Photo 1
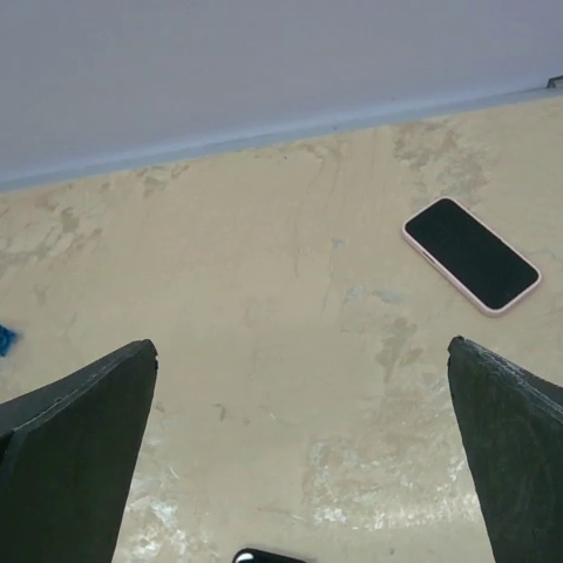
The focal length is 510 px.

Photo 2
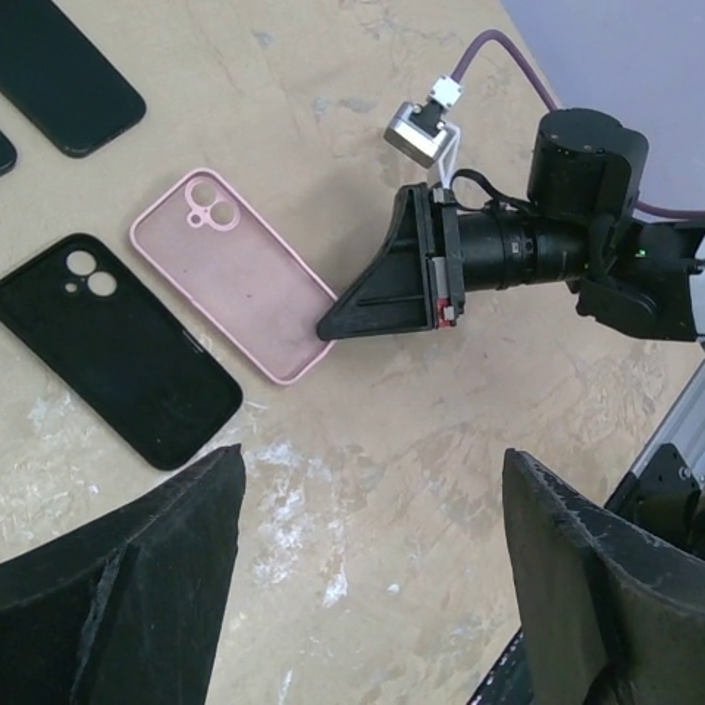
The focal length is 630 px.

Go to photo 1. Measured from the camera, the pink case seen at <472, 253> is fifty-six centimetres away.
